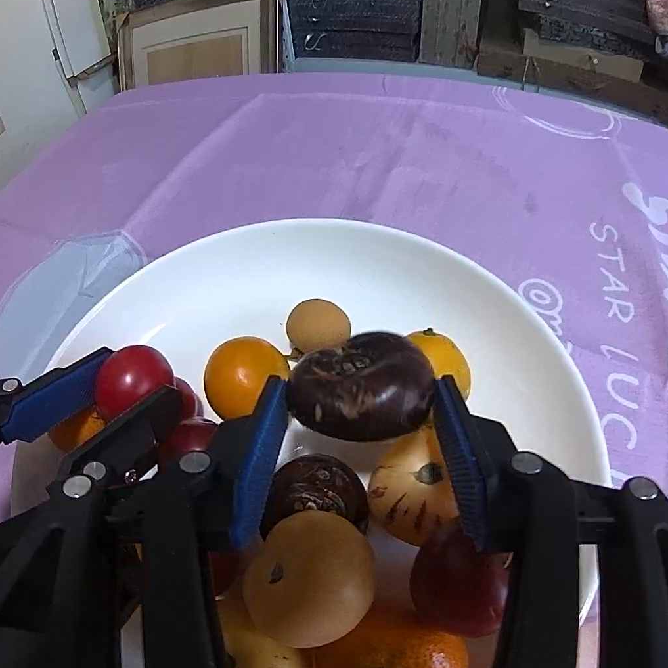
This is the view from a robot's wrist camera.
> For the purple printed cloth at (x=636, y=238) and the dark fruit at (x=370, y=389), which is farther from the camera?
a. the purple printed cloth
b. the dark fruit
a
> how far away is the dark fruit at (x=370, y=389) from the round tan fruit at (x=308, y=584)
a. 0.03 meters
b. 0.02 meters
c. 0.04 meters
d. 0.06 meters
d
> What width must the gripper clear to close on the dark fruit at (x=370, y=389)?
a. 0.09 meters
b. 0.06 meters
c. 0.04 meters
c
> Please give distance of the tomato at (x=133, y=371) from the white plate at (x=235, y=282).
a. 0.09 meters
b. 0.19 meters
a
